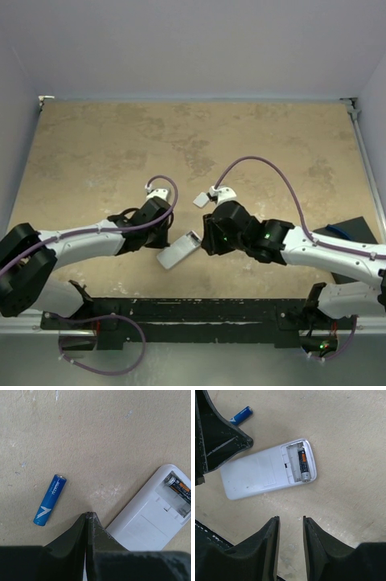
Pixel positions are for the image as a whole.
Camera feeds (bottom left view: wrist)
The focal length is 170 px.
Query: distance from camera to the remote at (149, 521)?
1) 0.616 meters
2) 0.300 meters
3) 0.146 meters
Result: 3
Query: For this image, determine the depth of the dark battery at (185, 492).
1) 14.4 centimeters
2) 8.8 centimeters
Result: 1
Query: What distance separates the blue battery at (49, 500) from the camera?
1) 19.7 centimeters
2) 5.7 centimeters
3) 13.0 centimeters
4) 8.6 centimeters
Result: 3
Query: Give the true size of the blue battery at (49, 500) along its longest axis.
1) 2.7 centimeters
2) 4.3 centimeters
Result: 2
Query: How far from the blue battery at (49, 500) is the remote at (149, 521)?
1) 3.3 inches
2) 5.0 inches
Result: 1
